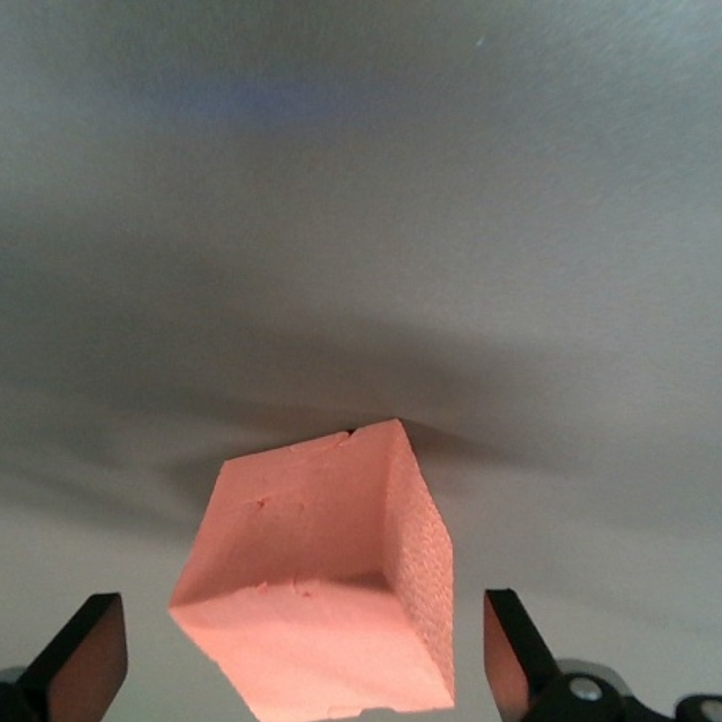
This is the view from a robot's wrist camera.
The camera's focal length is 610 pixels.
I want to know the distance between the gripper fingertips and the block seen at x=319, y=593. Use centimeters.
2.2 centimeters.

